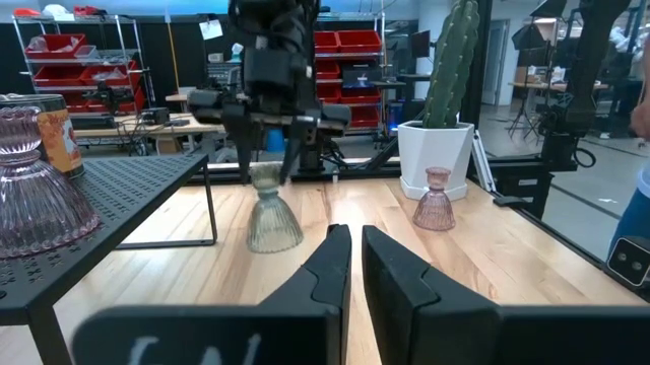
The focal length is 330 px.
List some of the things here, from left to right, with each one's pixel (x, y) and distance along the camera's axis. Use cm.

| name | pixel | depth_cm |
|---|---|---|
| pink glass vase | [41, 210] | 21.9 |
| red plastic bin | [54, 42] | 264.1 |
| red plastic bin | [71, 75] | 263.4 |
| red plastic bin | [86, 77] | 252.0 |
| black metal shelf rack | [124, 192] | 32.3 |
| red plastic bin | [139, 100] | 272.4 |
| white plant pot | [420, 149] | 60.0 |
| pink glass vase | [434, 210] | 52.7 |
| green cactus | [457, 40] | 55.8 |

